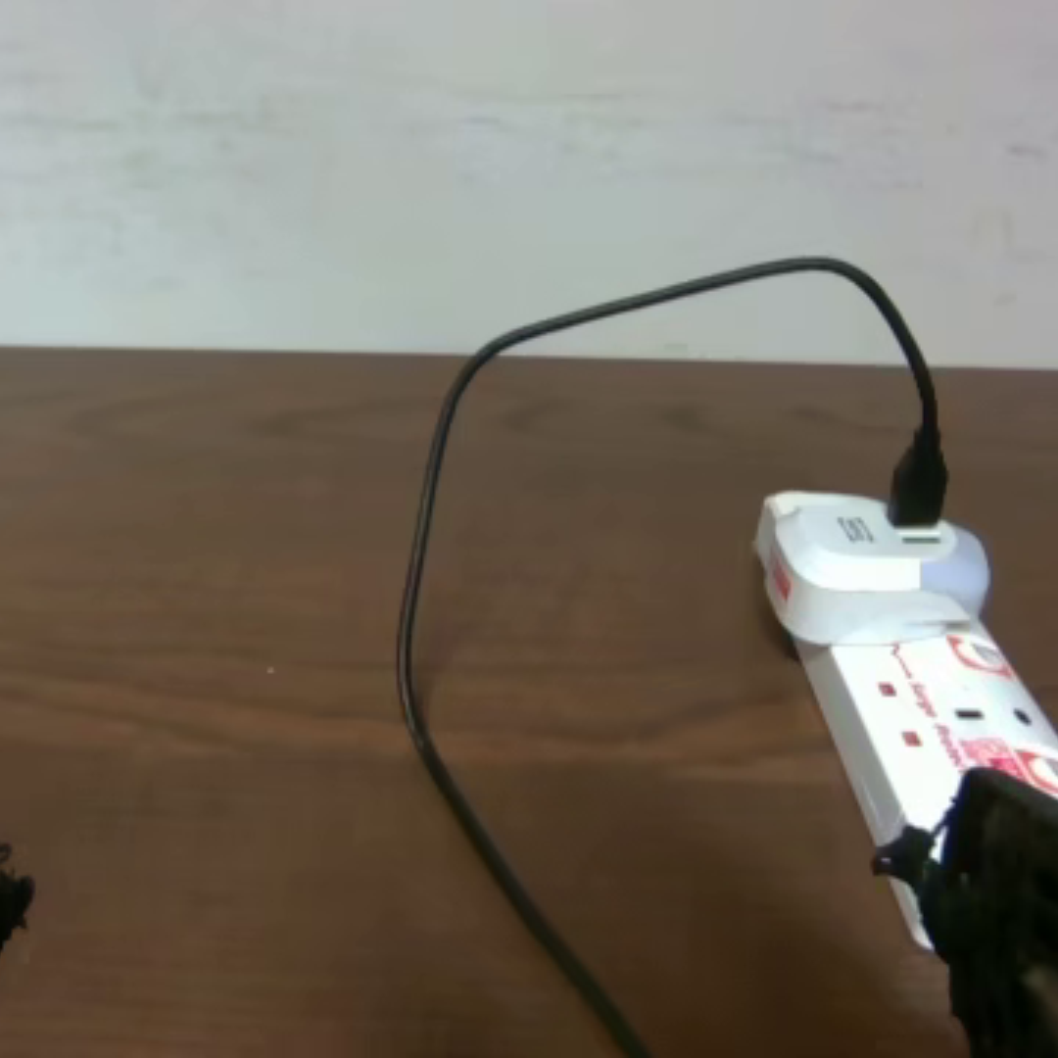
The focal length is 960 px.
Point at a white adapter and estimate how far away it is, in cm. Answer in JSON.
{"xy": [874, 589], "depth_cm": 31.6}
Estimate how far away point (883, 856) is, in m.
0.267
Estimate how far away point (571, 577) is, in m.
0.399
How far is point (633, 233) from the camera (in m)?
0.565
